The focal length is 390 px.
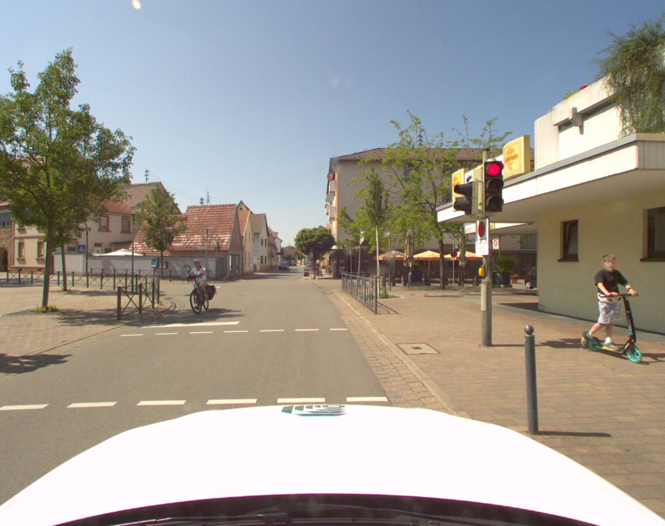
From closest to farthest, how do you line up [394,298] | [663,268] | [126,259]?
[663,268] < [394,298] < [126,259]

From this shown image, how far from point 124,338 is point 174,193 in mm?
29033

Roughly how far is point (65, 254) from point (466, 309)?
3959 centimetres

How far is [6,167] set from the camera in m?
9.82

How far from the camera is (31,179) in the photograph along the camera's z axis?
10846 mm

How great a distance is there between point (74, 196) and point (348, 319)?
26.6ft

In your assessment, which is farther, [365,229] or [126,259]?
[126,259]

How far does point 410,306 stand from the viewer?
40.2 ft

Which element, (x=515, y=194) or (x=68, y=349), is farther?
(x=515, y=194)

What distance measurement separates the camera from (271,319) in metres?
10.3

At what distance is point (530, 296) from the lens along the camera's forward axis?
15165 millimetres

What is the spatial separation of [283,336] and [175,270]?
96.0 feet

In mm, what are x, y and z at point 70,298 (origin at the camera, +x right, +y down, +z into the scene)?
(-11895, 1580, 16801)

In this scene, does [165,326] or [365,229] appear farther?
[365,229]

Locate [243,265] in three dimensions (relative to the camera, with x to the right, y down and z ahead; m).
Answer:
(-10.52, 0.27, 44.35)

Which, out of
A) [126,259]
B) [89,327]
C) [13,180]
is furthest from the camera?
[126,259]

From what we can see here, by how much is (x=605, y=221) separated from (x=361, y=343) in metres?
6.23

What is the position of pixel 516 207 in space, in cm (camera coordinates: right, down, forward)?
(466, -140, 1031)

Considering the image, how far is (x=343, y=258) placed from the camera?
4067 centimetres

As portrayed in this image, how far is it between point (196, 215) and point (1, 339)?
114 feet

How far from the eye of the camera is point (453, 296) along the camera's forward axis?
1523 cm

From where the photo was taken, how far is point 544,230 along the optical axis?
36.3ft

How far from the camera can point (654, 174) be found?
6423 millimetres
